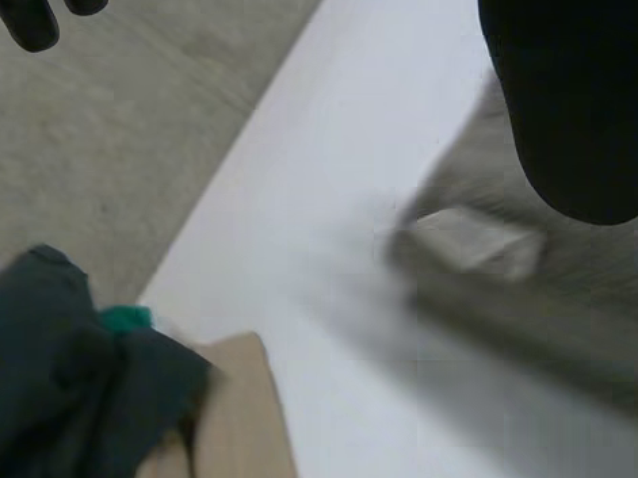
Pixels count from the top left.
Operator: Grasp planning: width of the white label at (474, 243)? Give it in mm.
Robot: ~30 mm
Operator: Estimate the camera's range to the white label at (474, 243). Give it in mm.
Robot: ~250 mm
